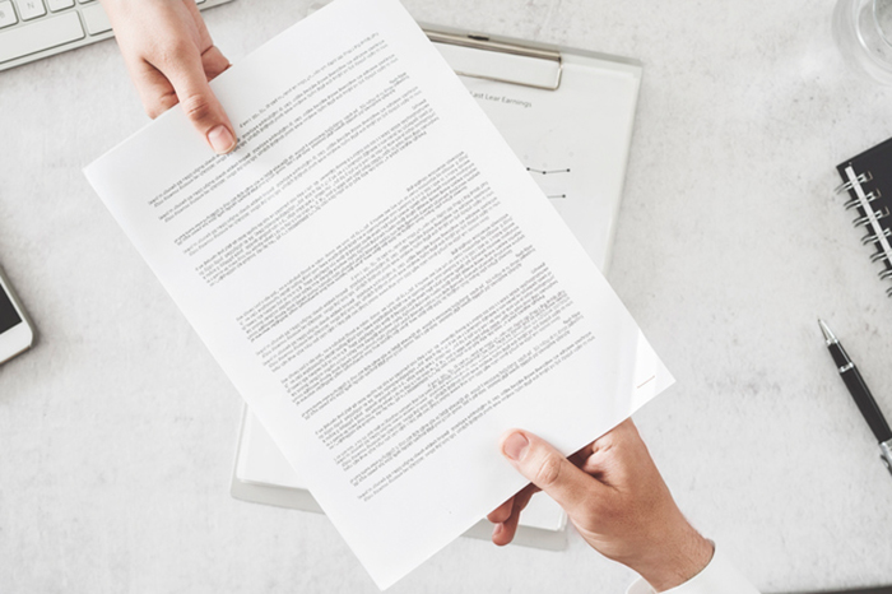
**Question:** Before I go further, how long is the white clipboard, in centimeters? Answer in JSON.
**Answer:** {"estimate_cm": 34.5}

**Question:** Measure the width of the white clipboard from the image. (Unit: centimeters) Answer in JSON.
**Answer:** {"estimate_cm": 19.4}

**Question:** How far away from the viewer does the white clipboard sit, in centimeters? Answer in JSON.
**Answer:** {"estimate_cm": 55.2}

